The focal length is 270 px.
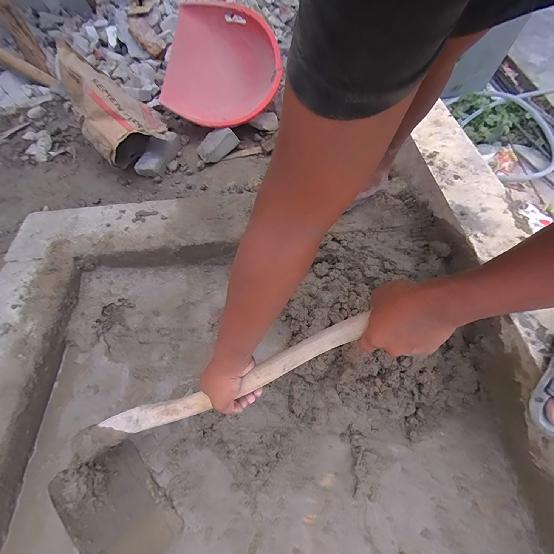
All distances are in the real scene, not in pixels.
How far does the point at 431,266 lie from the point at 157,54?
4.788 ft

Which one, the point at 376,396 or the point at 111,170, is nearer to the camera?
the point at 376,396

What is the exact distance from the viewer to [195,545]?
53.4 centimetres

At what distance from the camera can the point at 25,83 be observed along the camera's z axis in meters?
1.304

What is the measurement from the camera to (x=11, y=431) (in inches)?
22.49

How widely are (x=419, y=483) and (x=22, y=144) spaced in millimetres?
1787

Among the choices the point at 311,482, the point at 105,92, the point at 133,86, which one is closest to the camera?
the point at 311,482

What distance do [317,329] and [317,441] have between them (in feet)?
0.829

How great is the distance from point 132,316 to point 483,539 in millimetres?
944

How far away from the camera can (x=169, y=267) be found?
33.08 inches

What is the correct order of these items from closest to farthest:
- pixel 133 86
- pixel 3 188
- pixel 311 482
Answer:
pixel 311 482
pixel 3 188
pixel 133 86

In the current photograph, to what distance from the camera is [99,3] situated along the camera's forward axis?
3.888ft

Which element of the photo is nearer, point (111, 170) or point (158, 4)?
point (111, 170)

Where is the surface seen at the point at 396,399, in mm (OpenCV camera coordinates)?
(264, 271, 599)

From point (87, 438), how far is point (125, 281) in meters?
0.430

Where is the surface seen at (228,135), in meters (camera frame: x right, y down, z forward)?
(-0.183, -0.530, 1.013)

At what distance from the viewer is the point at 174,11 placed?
123.9 cm

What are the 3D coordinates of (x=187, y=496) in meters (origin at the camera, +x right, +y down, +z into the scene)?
(-0.190, 0.466, 0.576)

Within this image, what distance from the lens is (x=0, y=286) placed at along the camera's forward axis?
2.399 ft

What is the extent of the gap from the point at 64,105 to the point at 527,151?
2.039 meters

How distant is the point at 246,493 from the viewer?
0.569 m

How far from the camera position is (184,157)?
1.066m

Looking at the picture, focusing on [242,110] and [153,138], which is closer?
[153,138]
